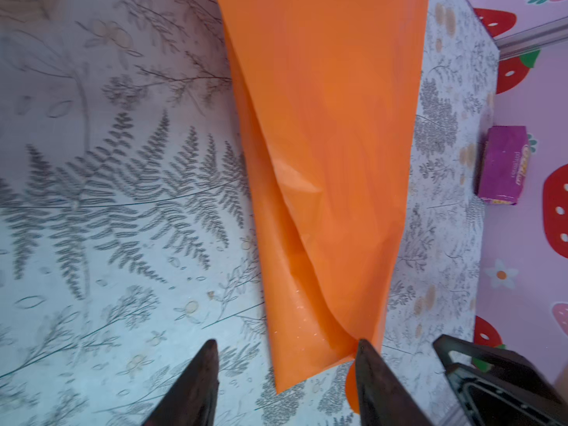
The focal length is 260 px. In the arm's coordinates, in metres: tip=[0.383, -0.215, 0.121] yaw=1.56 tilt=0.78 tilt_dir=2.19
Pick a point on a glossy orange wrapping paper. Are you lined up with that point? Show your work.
Glossy orange wrapping paper: at (326, 22)
Spot straight below the gripper: (187, 277)
Error right in the picture ≈ 0.073 m
Error up in the picture ≈ 0.158 m
Picture right, in the arm's axes = (cos(yaw), sin(yaw)) = (cos(1.56), sin(1.56)) = (0.011, 1.000)
Picture up, in the arm's axes = (-sin(yaw), cos(yaw)) = (-1.000, 0.011)
Move = error right * picture right + error up * picture up = 0.073 * (0.011, 1.000) + 0.158 * (-1.000, 0.011) = (-0.157, 0.075) m
Target = tip + move = (0.383, -0.215) + (-0.157, 0.075) = (0.226, -0.140) m
Distance to move = sqrt((-0.157)^2 + 0.075^2) = 0.174 m
Lined up (within 0.02 m)? 0.174 >= 0.02, so no
